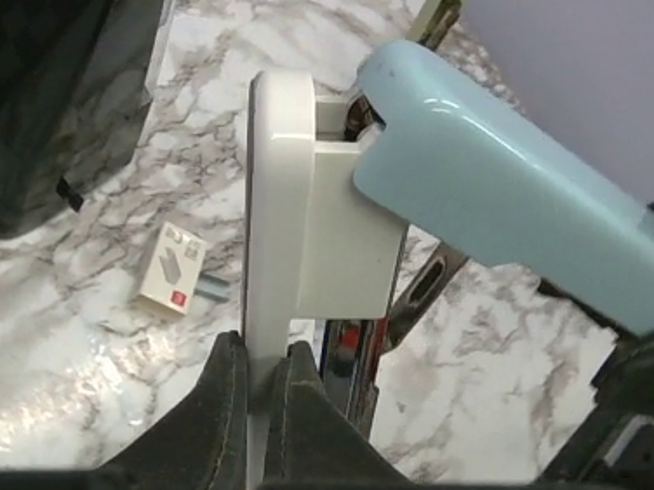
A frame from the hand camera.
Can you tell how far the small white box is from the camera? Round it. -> Roughly 40 cm.
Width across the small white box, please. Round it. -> Roughly 3 cm.
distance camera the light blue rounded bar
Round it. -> Roughly 11 cm.
